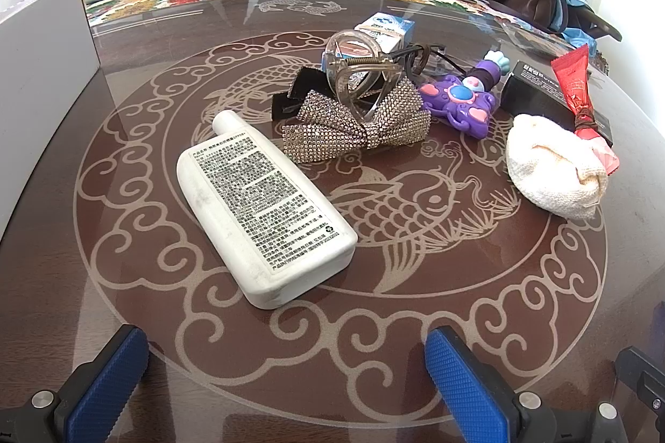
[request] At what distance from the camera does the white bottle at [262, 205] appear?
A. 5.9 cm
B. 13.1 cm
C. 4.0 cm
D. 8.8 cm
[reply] B. 13.1 cm
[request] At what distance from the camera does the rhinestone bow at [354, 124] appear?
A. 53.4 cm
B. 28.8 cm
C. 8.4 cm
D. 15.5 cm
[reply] D. 15.5 cm
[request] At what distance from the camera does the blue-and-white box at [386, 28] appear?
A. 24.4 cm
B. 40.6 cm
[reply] A. 24.4 cm
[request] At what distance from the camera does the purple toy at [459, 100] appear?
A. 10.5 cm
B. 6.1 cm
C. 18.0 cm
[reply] C. 18.0 cm
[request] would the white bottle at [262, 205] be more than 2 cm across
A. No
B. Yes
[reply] B. Yes
